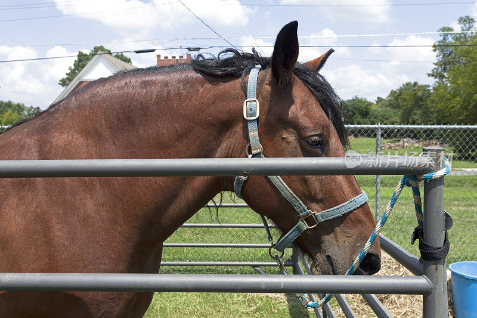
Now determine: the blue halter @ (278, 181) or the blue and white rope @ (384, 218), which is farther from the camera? The blue halter, it's more distant.
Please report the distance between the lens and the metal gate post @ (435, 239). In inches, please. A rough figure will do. Depth: 45 inches.
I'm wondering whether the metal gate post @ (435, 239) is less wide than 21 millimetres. Nope
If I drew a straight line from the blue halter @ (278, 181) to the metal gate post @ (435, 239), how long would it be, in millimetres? It comes to 557 millimetres.
